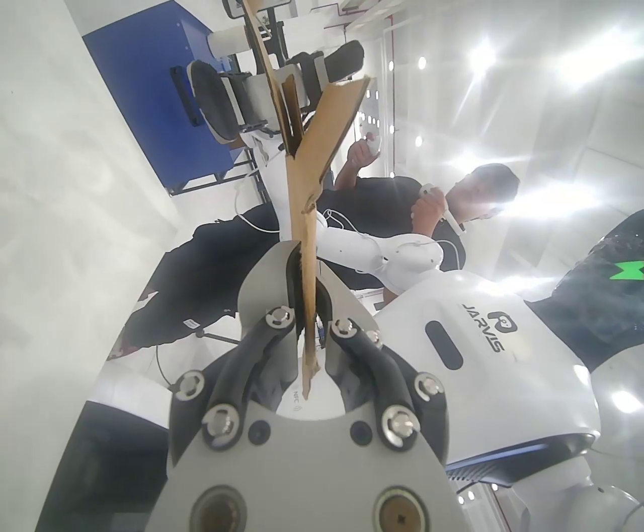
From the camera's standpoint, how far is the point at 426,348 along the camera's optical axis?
1.064 feet

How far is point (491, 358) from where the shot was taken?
0.886 feet

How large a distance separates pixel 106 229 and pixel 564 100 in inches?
191.37

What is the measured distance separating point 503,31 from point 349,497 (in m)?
5.517

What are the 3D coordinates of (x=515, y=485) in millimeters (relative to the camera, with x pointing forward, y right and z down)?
(267, 253, 274)

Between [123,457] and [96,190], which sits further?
[123,457]

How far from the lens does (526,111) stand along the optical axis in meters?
3.323

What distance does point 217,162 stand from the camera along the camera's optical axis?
0.714 meters

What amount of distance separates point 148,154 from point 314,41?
23.346ft

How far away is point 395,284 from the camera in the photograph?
0.556m

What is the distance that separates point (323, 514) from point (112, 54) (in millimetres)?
883

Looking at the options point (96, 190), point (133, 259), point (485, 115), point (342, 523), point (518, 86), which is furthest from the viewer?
point (485, 115)

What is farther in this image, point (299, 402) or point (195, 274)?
point (195, 274)

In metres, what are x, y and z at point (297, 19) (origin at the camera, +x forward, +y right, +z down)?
(5.212, -0.359, -5.678)

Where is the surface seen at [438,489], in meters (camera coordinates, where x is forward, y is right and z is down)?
(0.049, 0.027, 0.049)

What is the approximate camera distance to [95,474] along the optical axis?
528 mm

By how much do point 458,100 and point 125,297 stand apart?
601.4cm

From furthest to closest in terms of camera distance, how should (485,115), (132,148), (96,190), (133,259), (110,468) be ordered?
(485,115) → (110,468) → (132,148) → (133,259) → (96,190)

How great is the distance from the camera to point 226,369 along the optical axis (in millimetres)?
73

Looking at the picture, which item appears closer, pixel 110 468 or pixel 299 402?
pixel 299 402

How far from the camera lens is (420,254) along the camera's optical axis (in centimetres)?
51.1

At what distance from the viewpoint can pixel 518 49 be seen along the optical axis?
10.092 ft

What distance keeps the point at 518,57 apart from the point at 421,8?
2683 mm
